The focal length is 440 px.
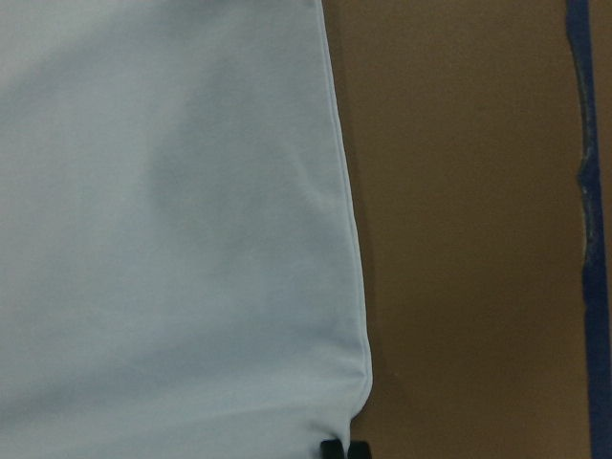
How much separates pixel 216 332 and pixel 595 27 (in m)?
0.22

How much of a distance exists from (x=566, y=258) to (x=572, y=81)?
78 mm

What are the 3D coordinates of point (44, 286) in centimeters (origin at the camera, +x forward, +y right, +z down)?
(23.2, -13.8, 3.1)

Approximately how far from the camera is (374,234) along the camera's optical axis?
0.677 feet

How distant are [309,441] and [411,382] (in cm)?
5.3

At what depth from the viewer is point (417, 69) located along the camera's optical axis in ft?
0.67

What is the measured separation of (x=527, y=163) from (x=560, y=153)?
0.01m

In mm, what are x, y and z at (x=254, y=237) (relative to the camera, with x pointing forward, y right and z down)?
(214, -25, 5)

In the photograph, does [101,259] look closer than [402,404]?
No

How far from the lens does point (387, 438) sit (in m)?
0.21

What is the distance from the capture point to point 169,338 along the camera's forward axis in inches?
8.67

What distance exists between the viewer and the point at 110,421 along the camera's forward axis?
22.6 centimetres

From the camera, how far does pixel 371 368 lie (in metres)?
0.20

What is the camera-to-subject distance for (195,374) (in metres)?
0.22

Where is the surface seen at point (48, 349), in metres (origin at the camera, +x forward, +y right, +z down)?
(0.233, -0.136, 0.064)

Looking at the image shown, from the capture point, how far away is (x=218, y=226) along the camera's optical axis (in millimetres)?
217

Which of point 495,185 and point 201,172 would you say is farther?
point 201,172

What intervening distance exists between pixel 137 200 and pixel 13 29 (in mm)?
115

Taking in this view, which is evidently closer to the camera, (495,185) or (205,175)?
(495,185)

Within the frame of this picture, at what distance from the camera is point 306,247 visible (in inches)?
8.26
